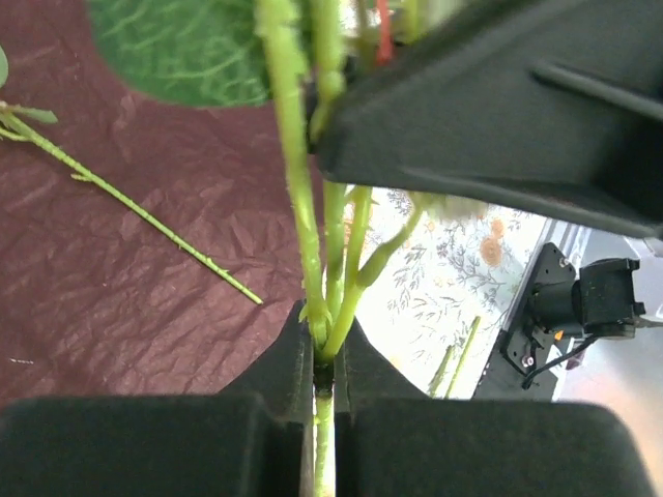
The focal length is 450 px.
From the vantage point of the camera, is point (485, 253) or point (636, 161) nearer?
point (636, 161)

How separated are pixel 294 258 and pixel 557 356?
1.345 feet

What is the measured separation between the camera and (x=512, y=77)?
0.219 ft

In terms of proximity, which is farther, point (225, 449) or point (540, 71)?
point (540, 71)

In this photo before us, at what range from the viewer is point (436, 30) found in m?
0.070

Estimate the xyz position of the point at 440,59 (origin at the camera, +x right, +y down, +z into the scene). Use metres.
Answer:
(0.016, -0.027, 0.064)

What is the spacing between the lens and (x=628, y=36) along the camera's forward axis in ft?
0.229

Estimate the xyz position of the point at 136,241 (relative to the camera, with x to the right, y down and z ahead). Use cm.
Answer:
(-16.2, -0.6, 37.0)

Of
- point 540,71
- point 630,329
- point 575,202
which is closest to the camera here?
point 540,71

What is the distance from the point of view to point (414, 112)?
0.066m

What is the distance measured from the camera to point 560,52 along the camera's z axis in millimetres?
67

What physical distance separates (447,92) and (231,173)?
380mm

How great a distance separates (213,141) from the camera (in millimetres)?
424

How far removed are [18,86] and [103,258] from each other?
14.9 centimetres

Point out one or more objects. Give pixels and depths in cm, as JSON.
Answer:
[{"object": "separate leafy stem", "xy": [150, 220], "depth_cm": 37.7}]

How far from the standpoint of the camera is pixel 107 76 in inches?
15.20

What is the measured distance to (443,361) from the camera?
20.08 inches

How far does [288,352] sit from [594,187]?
7.4 cm
